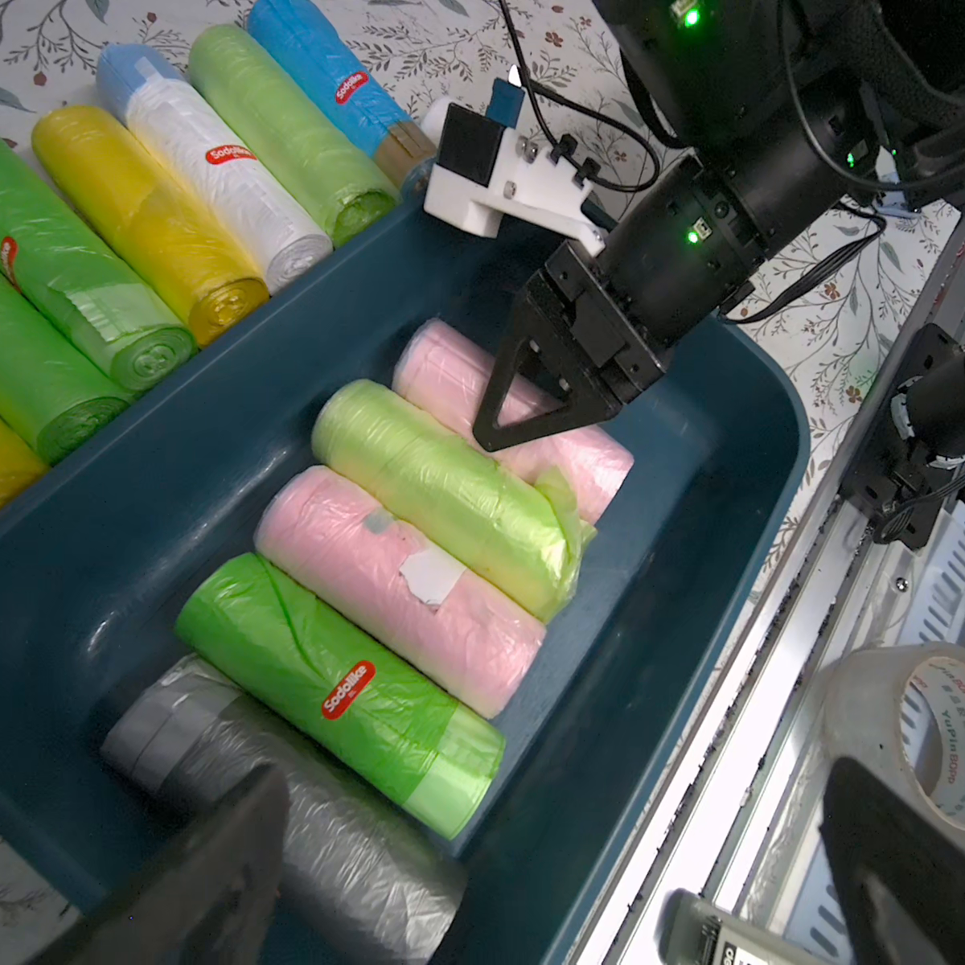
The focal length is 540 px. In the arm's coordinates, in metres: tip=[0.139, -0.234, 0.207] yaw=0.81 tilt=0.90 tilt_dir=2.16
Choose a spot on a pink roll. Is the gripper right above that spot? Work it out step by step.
Pink roll: pixel (400, 585)
Going straight down, the gripper lands at: (458, 749)
Gap right in the picture ≈ -0.030 m
Gap up in the picture ≈ 0.061 m
Picture right, in the arm's axes = (cos(yaw), sin(yaw)) = (cos(0.81), sin(0.81)) = (0.689, 0.724)
Picture up, in the arm's axes = (-sin(yaw), cos(yaw)) = (-0.724, 0.689)
Move = gap right × picture right + gap up × picture up = -0.030 × (0.689, 0.724) + 0.061 × (-0.724, 0.689) = (-0.065, 0.020) m
New position = tip + move = (0.139, -0.234) + (-0.065, 0.020) = (0.074, -0.214) m
Length of the move = √((-0.065)² + 0.020²) = 0.068 m
Lined up (within 0.02 m)? 0.068 ≥ 0.02, so no
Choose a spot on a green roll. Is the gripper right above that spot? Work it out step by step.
Green roll: pixel (333, 667)
Going straight down, the gripper lands at: (458, 749)
Gap right in the picture ≈ -0.054 m
Gap up in the picture ≈ 0.030 m
Picture right, in the arm's axes = (cos(yaw), sin(yaw)) = (cos(0.81), sin(0.81)) = (0.689, 0.724)
Picture up, in the arm's axes = (-sin(yaw), cos(yaw)) = (-0.724, 0.689)
Move = gap right × picture right + gap up × picture up = -0.054 × (0.689, 0.724) + 0.030 × (-0.724, 0.689) = (-0.059, -0.018) m
New position = tip + move = (0.139, -0.234) + (-0.059, -0.018) = (0.080, -0.252) m
Length of the move = √((-0.059)² + (-0.018)²) = 0.062 m
Lined up (within 0.02 m)? 0.062 ≥ 0.02, so no
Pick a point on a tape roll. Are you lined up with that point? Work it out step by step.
Tape roll: pixel (950, 734)
Going straight down, the gripper lands at: (458, 749)
Gap right in the picture ≈ 0.304 m
Gap up in the picture ≈ 0.002 m
Picture right, in the arm's axes = (cos(yaw), sin(yaw)) = (cos(0.81), sin(0.81)) = (0.689, 0.724)
Picture up, in the arm's axes = (-sin(yaw), cos(yaw)) = (-0.724, 0.689)
Move = gap right × picture right + gap up × picture up = 0.304 × (0.689, 0.724) + 0.002 × (-0.724, 0.689) = (0.208, 0.221) m
New position = tip + move = (0.139, -0.234) + (0.208, 0.221) = (0.347, -0.013) m
Length of the move = √(0.208² + 0.221²) = 0.303 m
Lined up (within 0.02 m)? 0.303 ≥ 0.02, so no
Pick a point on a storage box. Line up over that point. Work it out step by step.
Storage box: pixel (116, 518)
Going straight down, the gripper lands at: (458, 749)
Gap right in the picture ≈ -0.149 m
Gap up in the picture ≈ 0.085 m
Picture right, in the arm's axes = (cos(yaw), sin(yaw)) = (cos(0.81), sin(0.81)) = (0.689, 0.724)
Picture up, in the arm's axes = (-sin(yaw), cos(yaw)) = (-0.724, 0.689)
Move = gap right × picture right + gap up × picture up = -0.149 × (0.689, 0.724) + 0.085 × (-0.724, 0.689) = (-0.164, -0.049) m
New position = tip + move = (0.139, -0.234) + (-0.164, -0.049) = (-0.025, -0.283) m
Length of the move = √((-0.164)² + (-0.049)²) = 0.171 m
Lined up before moving (within 0.02 m)? 0.171 ≥ 0.02, so no
